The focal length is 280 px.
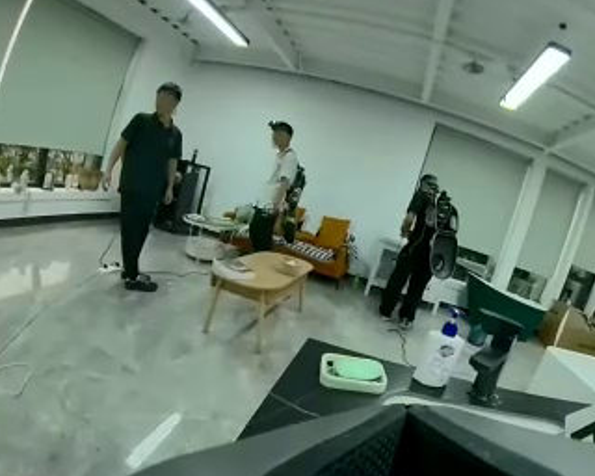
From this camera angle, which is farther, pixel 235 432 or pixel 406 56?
pixel 406 56

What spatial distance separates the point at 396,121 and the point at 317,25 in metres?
1.603

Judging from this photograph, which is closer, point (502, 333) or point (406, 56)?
point (502, 333)

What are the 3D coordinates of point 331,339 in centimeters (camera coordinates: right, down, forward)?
(23.8, 78.2, 209.3)

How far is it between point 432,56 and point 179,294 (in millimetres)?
3119

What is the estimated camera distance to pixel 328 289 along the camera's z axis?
10.660 feet

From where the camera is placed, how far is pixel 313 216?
13.070 feet

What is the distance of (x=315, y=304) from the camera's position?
2744 millimetres

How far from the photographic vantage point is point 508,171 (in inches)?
126.08

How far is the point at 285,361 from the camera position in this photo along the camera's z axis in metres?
1.716

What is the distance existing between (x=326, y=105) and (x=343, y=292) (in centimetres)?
260.7

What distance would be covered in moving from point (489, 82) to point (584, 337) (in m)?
3.596

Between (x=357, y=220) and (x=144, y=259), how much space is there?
257.3 cm

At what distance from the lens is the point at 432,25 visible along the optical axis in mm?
2058

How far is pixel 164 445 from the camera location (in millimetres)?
982

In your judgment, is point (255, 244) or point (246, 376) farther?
point (255, 244)

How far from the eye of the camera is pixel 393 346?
6.987ft

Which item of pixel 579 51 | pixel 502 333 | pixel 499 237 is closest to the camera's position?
pixel 502 333

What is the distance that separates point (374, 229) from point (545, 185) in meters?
2.692

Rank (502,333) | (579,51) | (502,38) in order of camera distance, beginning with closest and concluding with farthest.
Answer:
(502,333) < (579,51) < (502,38)

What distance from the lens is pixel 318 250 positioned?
11.220ft

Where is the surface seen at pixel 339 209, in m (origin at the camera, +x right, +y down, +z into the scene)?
(0.557, -0.403, 3.873)

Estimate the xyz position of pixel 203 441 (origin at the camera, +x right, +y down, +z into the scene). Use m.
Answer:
(-0.446, 0.811, 1.038)
